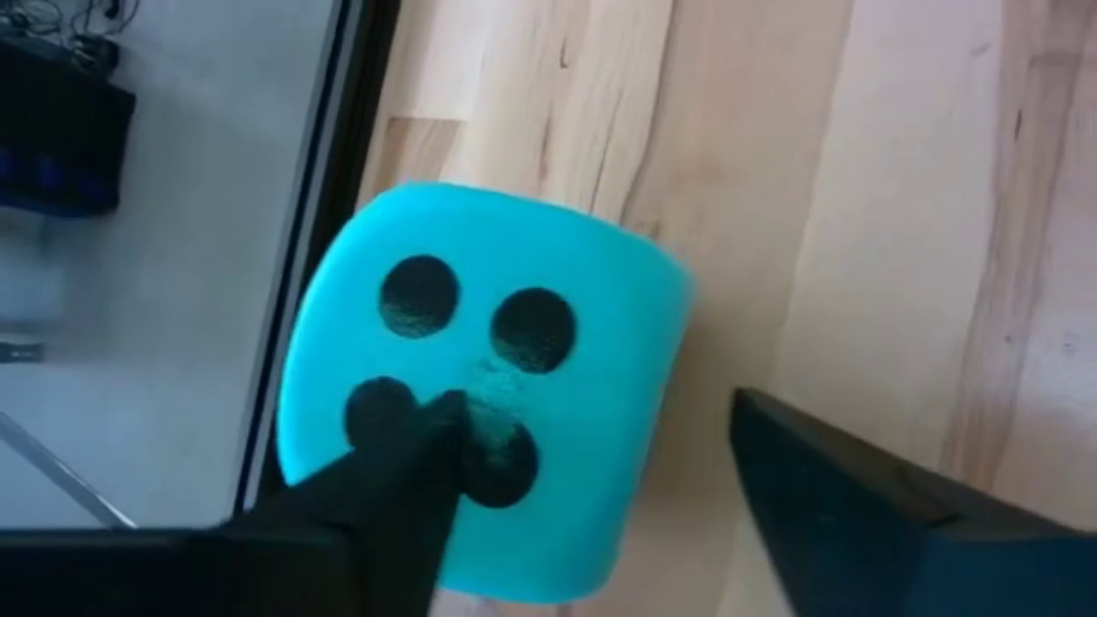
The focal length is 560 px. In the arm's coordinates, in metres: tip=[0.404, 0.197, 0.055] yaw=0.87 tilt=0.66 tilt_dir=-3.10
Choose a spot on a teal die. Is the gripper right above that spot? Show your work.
Teal die: at (485, 293)
Going straight down, the gripper lands at: (604, 410)
Error right in the picture ≈ -0.019 m
Error up in the picture ≈ 0.022 m
Picture right, in the arm's axes = (cos(yaw), sin(yaw)) = (cos(0.87), sin(0.87)) = (0.645, 0.764)
Picture up, in the arm's axes = (-sin(yaw), cos(yaw)) = (-0.764, 0.645)
Move = error right × picture right + error up × picture up = -0.019 × (0.645, 0.764) + 0.022 × (-0.764, 0.645) = (-0.029, 0.000) m
Target = tip + move = (0.404, 0.197) + (-0.029, 0.000) = (0.375, 0.197) m
Distance to move = √((-0.029)² + 0.000²) = 0.029 m
Lined up (within 0.02 m)? 0.029 ≥ 0.02, so no
